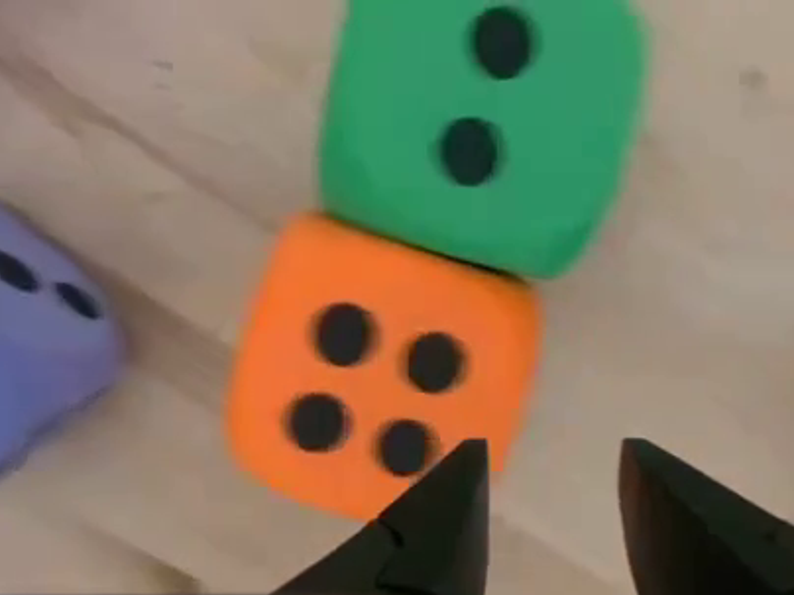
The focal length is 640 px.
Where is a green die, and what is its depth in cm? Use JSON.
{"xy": [478, 120], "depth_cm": 15.1}
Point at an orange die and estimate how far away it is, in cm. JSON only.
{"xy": [384, 368], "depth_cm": 16.3}
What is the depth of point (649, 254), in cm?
25.0
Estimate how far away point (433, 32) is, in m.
0.14
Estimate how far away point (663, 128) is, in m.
0.24
